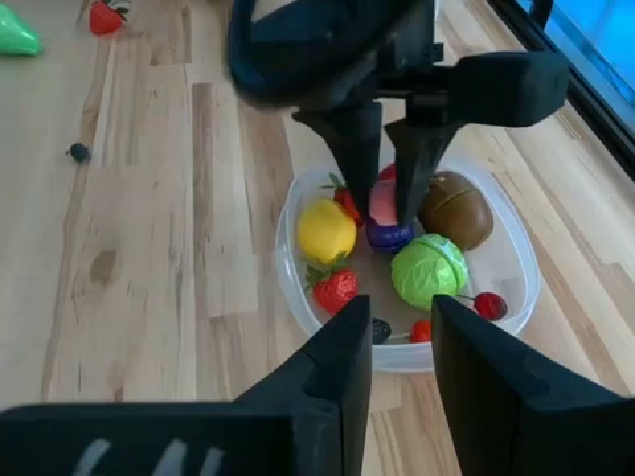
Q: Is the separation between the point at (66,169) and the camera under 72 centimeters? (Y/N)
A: Y
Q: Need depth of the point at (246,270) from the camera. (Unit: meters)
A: 0.33 meters
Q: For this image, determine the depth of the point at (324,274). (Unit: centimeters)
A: 32 centimeters
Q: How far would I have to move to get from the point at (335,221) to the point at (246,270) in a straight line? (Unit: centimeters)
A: 8 centimeters
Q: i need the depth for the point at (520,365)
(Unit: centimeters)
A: 6 centimeters
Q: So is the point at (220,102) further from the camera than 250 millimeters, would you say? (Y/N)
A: Y
